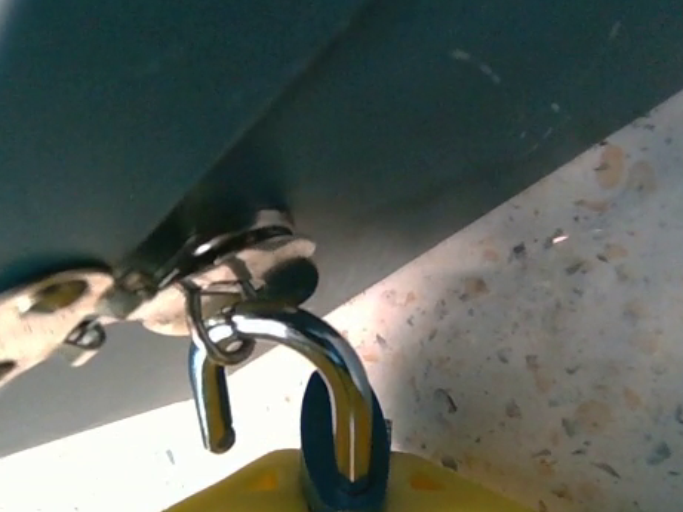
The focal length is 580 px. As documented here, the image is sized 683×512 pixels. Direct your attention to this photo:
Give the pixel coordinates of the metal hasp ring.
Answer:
(220, 342)

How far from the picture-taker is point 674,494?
73 mm

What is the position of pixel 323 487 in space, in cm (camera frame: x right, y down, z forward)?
(-0.2, 2.9, 7.1)

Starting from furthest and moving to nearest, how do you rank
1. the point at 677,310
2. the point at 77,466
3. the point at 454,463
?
the point at 77,466 → the point at 454,463 → the point at 677,310

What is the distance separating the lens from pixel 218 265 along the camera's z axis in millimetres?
65

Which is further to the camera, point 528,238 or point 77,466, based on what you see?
point 77,466

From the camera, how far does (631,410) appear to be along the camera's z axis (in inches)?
2.98

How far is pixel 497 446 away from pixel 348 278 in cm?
3.5

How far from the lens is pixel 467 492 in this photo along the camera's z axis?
7.6 centimetres

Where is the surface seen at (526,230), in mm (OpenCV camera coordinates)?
(27, -4, 84)

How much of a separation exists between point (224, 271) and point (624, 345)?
5.3 cm

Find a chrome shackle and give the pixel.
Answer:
(308, 342)

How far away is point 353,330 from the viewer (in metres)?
0.105

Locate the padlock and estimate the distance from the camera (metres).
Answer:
(347, 511), 0.069 metres

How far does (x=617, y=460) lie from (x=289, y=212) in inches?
2.18

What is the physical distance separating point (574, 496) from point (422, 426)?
0.026 metres

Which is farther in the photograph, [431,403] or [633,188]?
[431,403]

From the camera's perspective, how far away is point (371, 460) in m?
0.074

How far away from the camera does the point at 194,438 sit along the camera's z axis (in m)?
0.139

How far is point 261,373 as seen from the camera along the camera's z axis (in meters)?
0.122
